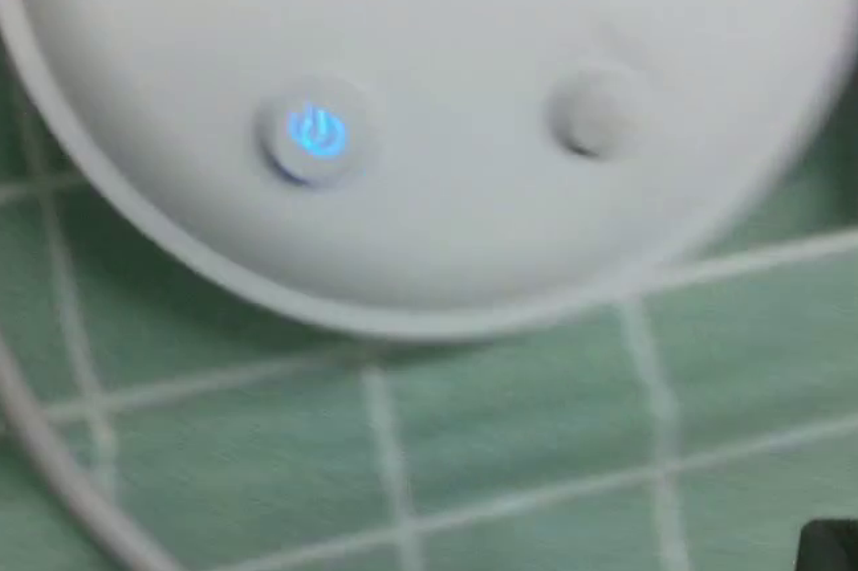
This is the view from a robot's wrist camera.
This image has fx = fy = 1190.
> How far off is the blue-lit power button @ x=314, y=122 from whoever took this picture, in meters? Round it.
0.18 m
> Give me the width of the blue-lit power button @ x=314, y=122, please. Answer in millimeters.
17 mm
